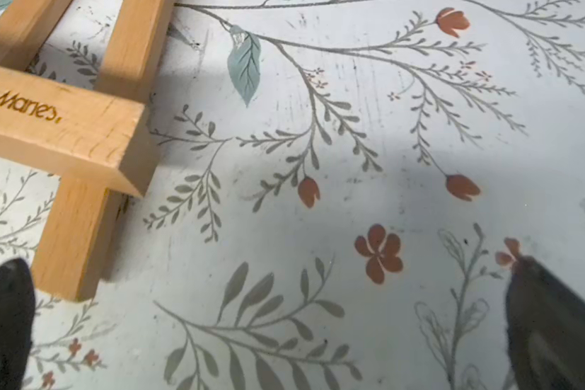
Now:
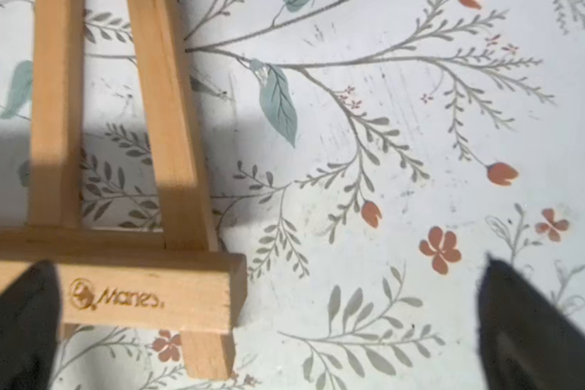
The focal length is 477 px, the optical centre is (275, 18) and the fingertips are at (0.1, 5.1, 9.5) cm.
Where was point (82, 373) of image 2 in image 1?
out of view
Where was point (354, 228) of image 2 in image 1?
[285, 202]
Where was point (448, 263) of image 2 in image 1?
[385, 271]
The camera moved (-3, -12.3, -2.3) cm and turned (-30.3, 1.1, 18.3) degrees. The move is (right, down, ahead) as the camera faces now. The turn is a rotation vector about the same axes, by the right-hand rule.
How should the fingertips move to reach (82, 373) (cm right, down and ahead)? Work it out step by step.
Match in image 1: out of view, so can't triangulate
Depth by eye ~ 22.1 cm
Right of the camera ~ -8.9 cm
Down from the camera ~ 15.4 cm
Offset = (right, down, depth) - fingertips = (-8.9, 15.4, 22.1) - (0.1, 5.1, 9.5) = (-9.0, 10.3, 12.6) cm
If I closed now, would that point be between the fingertips? no
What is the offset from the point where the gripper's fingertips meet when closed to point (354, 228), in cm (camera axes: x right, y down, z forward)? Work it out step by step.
Match in image 1: (285, 202)
Lens distortion: small
Without the rotation = (285, 202) rotated by (30.3, -1.1, -18.3) degrees = (290, -66)
Shift in y = -66 - 228 = -294 px
Pixels from centre = -66 - 18 = -84 px
Depth = (focal length * move down - pixels from centre * move ahead) / shift = (477 * (-12.3) - (-84) * (-2.3)) / (-294) = (-5867.1 - 193.2) / (-294) = -6060.3 / (-294) = 20.6 cm
Right of the camera ~ 3.4 cm
Down from the camera ~ 8.5 cm
Offset = (right, down, depth) - fingertips = (3.4, 8.5, 20.6) - (0.1, 5.1, 9.5) = (3.3, 3.4, 11.1) cm
If I closed now, would that point be between the fingertips? no
